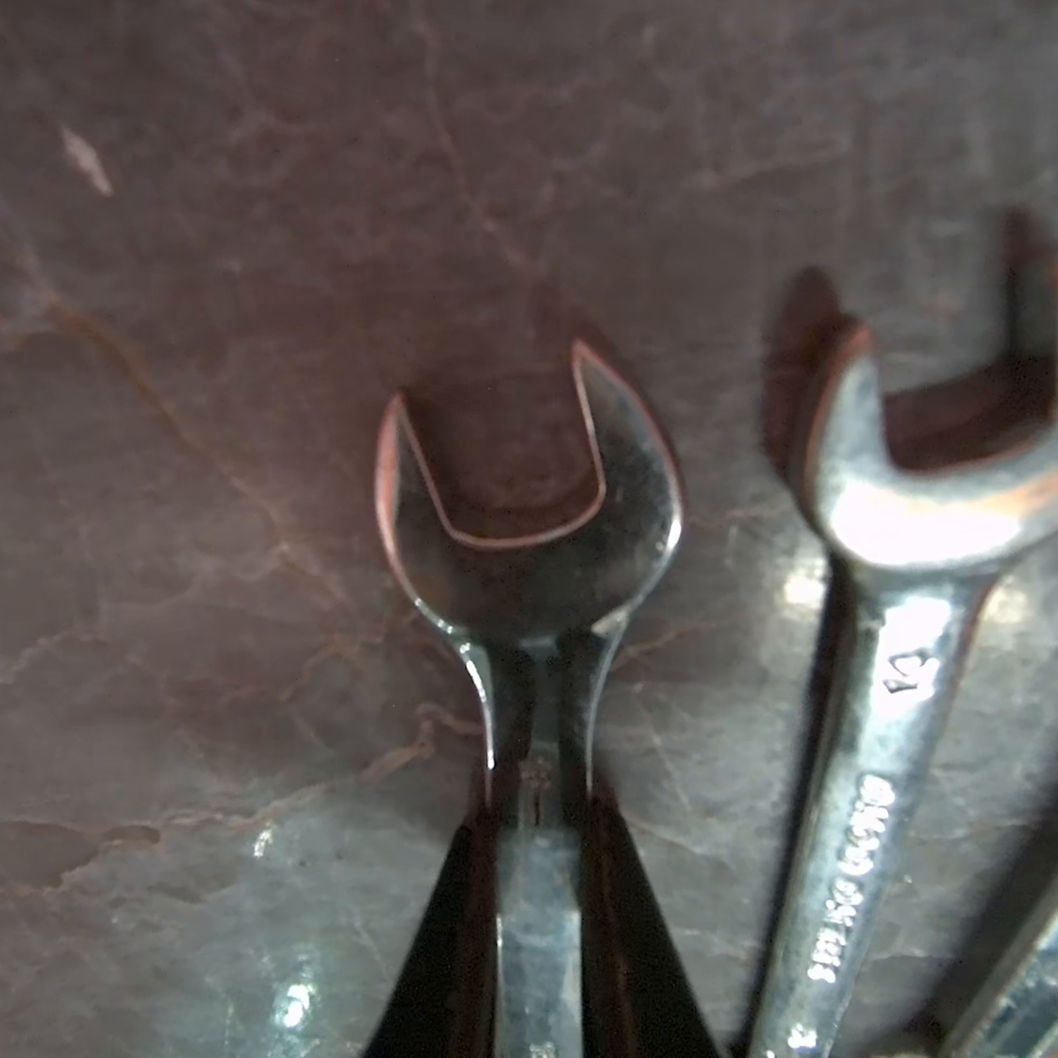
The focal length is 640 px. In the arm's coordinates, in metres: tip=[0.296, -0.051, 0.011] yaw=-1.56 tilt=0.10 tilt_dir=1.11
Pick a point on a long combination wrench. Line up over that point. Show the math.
Long combination wrench: pixel (926, 533)
Going straight down, the gripper lands at: (540, 846)
Offset right in the image ≈ 0.040 m
Offset up in the image ≈ 0.055 m
Image right, in the arm's axes = (cos(yaw), sin(yaw)) = (cos(-1.56), sin(-1.56)) = (0.011, -1.000)
Image up, in the arm's axes = (-sin(yaw), cos(yaw)) = (1.000, 0.011)
Move = offset right · image right + offset up · image up = 0.040 · (0.011, -1.000) + 0.055 · (1.000, 0.011) = (0.055, -0.039) m
New position = tip + move = (0.296, -0.051) + (0.055, -0.039) = (0.351, -0.090) m
Length of the move = √(0.055² + (-0.039)²) = 0.067 m
Lined up to begin with (within 0.02 m)? 0.067 ≥ 0.02, so no
